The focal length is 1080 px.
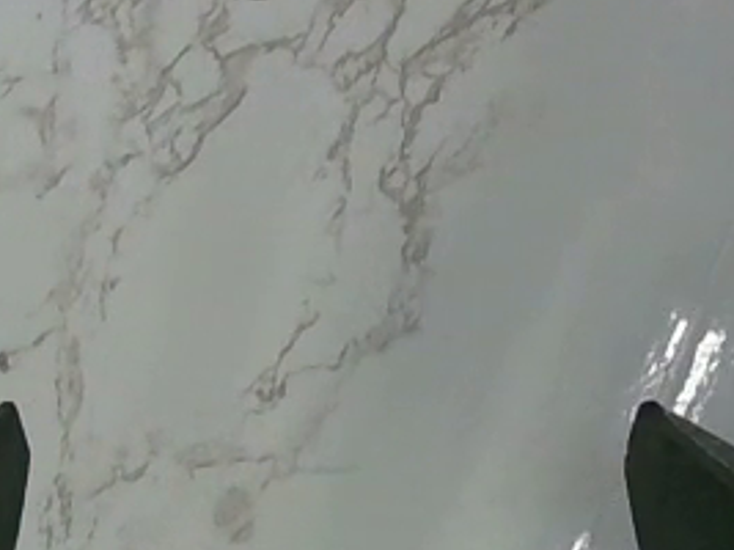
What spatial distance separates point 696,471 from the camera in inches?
4.85

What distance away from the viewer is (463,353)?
221 mm

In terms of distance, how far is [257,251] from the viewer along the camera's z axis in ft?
0.837

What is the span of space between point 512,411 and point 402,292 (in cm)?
3.6

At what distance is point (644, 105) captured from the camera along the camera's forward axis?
0.206 m

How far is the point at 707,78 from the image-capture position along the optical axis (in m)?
0.200

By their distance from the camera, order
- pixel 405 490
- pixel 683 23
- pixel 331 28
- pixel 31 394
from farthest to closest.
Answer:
pixel 31 394
pixel 331 28
pixel 405 490
pixel 683 23

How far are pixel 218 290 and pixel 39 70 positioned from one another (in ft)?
0.327

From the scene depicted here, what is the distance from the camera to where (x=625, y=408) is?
201 millimetres

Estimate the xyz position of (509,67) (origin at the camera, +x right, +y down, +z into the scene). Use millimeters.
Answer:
(29, -43, 224)

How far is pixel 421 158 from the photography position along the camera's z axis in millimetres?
232

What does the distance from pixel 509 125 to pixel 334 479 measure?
8.5 cm

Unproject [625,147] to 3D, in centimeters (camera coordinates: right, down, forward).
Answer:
(4.9, -2.4, 20.7)

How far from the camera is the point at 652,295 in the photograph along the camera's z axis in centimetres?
20.0

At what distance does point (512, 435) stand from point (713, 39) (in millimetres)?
84

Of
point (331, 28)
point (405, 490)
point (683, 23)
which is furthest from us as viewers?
point (331, 28)

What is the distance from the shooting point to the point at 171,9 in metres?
0.282

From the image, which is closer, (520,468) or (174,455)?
(520,468)

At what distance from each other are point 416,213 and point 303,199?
1.22 inches

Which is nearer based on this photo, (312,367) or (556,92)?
(556,92)

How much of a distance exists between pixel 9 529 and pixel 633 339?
0.116 metres

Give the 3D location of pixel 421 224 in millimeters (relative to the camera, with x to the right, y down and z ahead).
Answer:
(12, -11, 230)
